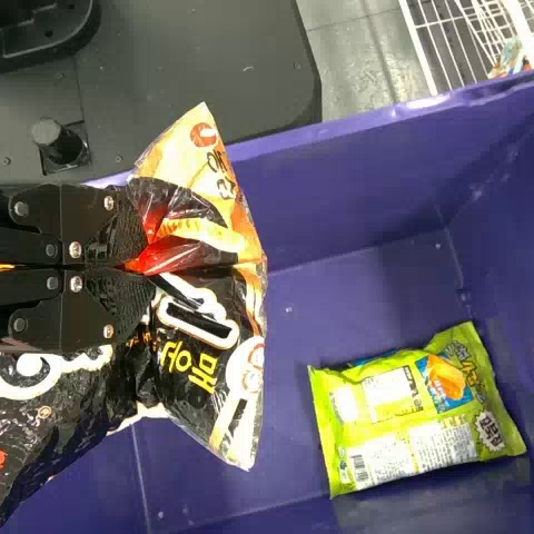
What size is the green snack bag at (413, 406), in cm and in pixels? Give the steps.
Physical span ≈ 14.7 cm
Edges: (318, 429), (496, 387)
Apparent span = √((496 − 318)² + (429 − 387)²) = 183 px
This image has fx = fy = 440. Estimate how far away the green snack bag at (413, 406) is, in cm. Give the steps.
Distance = focal length × physical span / apparent span = 440 × 14.7 / 183 = 35.3 cm
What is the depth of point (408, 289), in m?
0.389
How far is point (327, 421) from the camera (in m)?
0.352
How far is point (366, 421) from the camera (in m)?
0.345
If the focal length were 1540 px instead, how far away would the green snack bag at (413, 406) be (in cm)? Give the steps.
Distance = focal length × physical span / apparent span = 1540 × 14.7 / 183 = 123.7 cm
